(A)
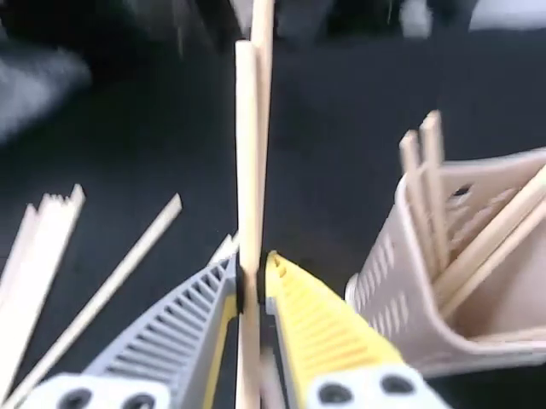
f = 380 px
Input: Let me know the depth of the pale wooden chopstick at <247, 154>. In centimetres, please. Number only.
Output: 12.2
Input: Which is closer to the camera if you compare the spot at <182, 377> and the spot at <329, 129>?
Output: spot at <182, 377>
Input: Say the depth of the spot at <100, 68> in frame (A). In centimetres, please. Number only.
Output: 35.7
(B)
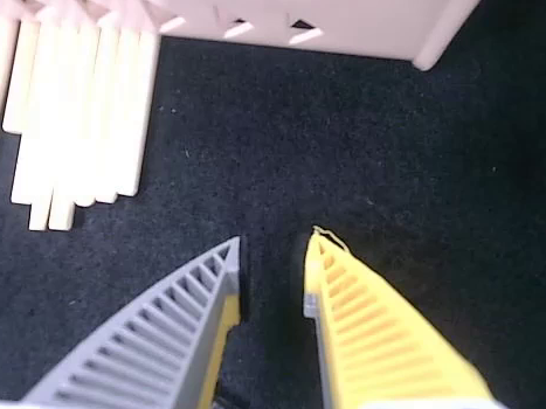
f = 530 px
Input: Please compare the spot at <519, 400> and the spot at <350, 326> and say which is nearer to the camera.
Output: spot at <350, 326>
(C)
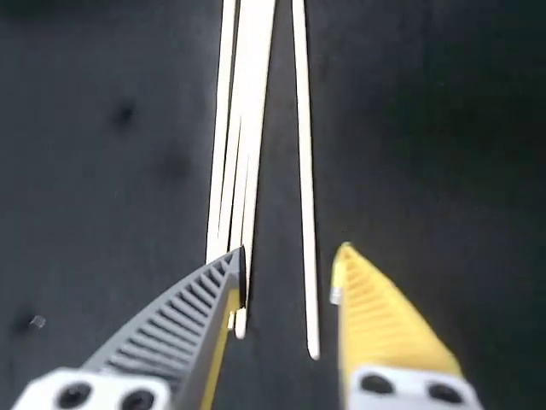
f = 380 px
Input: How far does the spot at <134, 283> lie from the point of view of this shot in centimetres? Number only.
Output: 22.4
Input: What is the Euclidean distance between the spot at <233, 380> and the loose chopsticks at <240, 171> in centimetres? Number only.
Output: 12.6
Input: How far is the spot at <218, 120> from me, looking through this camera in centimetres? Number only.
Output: 19.2
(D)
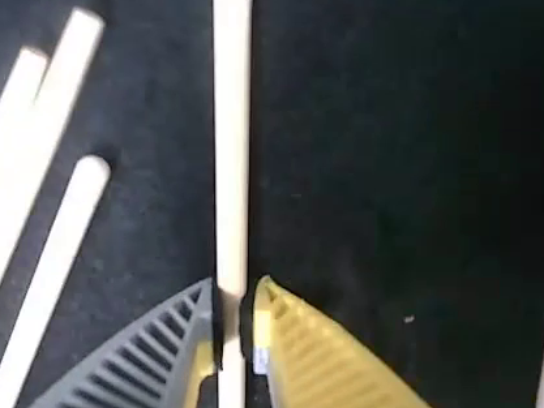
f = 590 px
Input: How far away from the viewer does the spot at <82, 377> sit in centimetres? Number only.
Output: 10.0
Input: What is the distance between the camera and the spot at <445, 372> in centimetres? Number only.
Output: 16.4
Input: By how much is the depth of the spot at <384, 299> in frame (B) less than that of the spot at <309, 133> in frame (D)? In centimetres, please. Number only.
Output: 2.6
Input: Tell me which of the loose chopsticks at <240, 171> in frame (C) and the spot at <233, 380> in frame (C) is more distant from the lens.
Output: spot at <233, 380> in frame (C)
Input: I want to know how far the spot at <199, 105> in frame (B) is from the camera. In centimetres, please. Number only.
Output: 14.8
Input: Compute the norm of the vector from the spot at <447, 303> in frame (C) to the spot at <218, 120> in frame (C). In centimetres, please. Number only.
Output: 14.9
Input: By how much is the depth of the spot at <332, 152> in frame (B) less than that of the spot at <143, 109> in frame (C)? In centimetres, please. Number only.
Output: 5.1
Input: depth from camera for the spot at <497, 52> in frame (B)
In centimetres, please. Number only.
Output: 14.4
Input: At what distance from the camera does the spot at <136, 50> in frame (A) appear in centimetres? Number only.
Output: 36.0
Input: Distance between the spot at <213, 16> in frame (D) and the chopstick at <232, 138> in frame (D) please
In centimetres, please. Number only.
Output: 2.6
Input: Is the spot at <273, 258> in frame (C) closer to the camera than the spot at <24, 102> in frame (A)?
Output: yes
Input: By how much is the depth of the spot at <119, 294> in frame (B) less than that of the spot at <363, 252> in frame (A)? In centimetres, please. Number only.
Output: 16.1
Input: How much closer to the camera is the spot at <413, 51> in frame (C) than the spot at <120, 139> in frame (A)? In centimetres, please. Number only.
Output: 16.4
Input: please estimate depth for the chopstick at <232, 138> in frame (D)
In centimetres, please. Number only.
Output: 13.2
